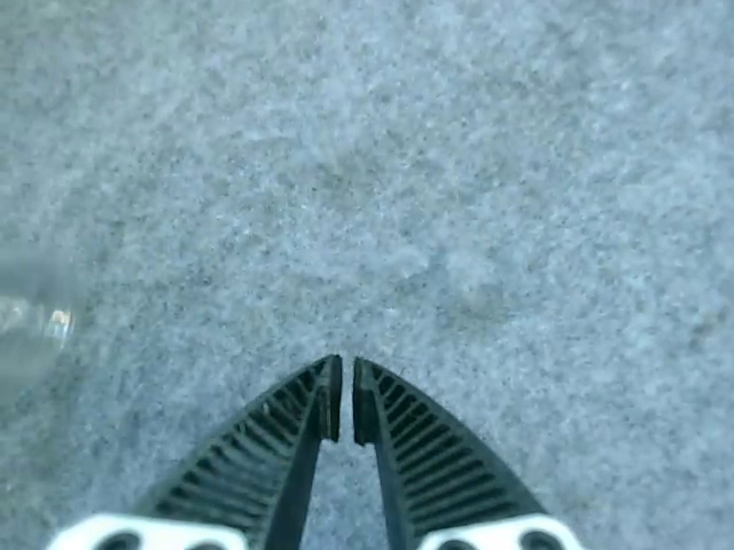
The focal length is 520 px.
Camera-to-spot at (544, 493) range? Roughly 12.9 centimetres
Estimate depth: the spot at (468, 167). Roughly 15.5 centimetres
Given the spot at (243, 315) and the spot at (262, 26), return the one closer to the camera. The spot at (243, 315)
How much distance separates the camera from the spot at (590, 194)? Roughly 14.7 centimetres
how far is it the spot at (468, 167) to the spot at (288, 343) Roughly 7.5 centimetres
How much distance separates the camera from the spot at (288, 343)? Roughly 15.2 centimetres
Report the depth value at the spot at (443, 290). Roughly 14.7 centimetres
